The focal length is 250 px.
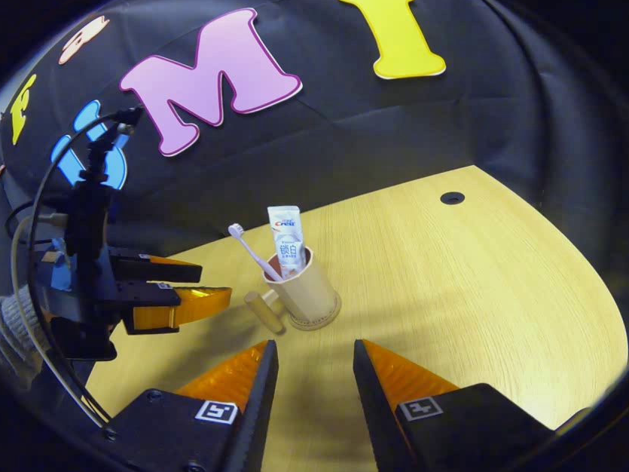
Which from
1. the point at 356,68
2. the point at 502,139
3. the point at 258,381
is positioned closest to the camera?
the point at 258,381

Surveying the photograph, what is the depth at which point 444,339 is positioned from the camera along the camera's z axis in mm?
222

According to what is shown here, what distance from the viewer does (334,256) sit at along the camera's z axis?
1.420ft

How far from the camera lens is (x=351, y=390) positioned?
216mm

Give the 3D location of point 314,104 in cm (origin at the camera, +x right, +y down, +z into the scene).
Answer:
(0.1, -29.6, 41.6)

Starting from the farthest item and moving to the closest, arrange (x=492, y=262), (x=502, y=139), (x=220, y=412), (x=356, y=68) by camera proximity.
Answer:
(x=502, y=139) > (x=356, y=68) > (x=492, y=262) > (x=220, y=412)

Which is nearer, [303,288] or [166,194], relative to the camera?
[303,288]

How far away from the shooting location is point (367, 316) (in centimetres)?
29.8

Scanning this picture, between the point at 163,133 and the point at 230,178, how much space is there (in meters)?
0.211

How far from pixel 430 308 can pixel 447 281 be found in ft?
0.170

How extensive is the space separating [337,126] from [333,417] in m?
0.546

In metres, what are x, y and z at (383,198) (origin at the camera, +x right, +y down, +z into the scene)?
(0.159, -0.097, 0.533)

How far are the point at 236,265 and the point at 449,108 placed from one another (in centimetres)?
63.6

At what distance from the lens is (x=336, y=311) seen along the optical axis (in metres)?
0.324

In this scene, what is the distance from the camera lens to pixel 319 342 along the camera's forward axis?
291 millimetres

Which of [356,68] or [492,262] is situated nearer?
[492,262]

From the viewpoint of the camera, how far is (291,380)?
9.94 inches

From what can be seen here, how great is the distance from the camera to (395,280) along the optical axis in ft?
1.083

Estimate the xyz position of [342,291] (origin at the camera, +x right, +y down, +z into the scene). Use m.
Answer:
(0.042, 0.095, 0.356)

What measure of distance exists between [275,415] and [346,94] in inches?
23.61

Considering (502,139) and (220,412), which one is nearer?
(220,412)

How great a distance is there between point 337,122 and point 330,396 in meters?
0.524

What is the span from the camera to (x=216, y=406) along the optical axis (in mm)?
67
